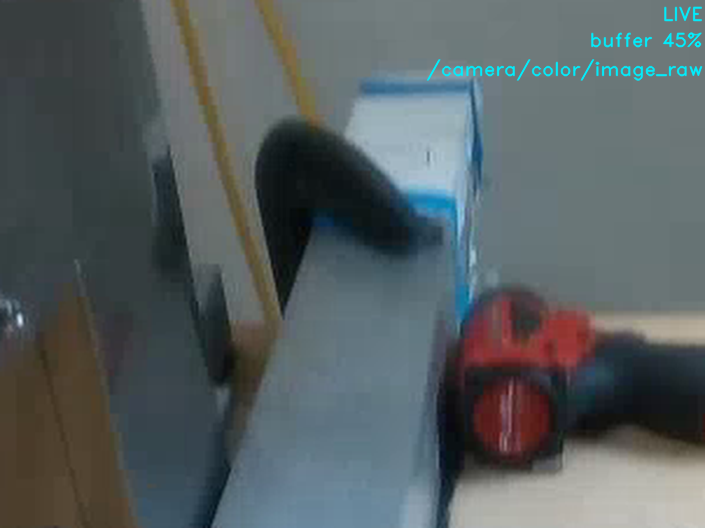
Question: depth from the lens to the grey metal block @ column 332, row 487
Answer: 57.9 centimeters.

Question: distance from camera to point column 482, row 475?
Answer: 70.4 centimeters.

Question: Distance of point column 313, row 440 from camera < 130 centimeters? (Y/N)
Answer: Y.

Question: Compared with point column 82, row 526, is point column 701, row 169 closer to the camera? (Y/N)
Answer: N.

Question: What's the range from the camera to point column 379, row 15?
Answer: 117.1 centimeters.

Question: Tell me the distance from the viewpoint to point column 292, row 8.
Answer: 118.2 centimeters.

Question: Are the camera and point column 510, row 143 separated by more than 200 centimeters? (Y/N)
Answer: N.

